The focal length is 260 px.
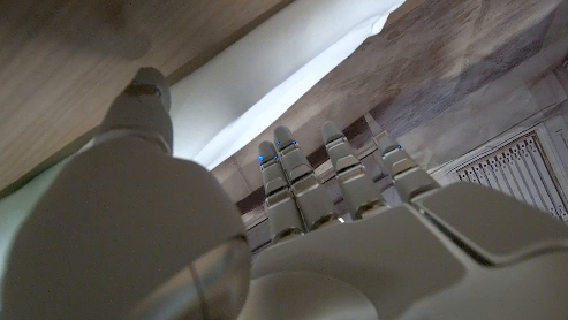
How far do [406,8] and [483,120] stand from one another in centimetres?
23.8

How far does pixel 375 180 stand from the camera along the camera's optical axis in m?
0.533

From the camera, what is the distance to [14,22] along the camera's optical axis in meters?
0.083

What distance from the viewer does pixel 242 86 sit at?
16.7 cm

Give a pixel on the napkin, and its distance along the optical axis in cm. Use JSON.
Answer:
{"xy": [269, 65], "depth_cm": 16.7}

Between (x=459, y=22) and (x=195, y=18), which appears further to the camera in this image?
(x=459, y=22)

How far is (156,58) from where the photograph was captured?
0.476ft

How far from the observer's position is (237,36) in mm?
176

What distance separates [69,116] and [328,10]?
0.166 metres

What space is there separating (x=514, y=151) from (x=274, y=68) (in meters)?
0.531

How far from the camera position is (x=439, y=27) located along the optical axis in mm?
492

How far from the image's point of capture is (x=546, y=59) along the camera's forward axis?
1.488 ft

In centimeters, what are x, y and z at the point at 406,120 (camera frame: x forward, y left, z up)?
(50.8, -24.3, 7.2)

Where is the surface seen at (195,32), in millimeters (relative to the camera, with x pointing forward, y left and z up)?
(144, 49, 65)

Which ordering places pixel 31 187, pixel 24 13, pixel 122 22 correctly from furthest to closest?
pixel 31 187
pixel 122 22
pixel 24 13

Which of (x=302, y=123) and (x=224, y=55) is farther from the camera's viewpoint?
(x=302, y=123)

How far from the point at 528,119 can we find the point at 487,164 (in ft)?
0.313

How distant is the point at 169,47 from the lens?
0.467ft
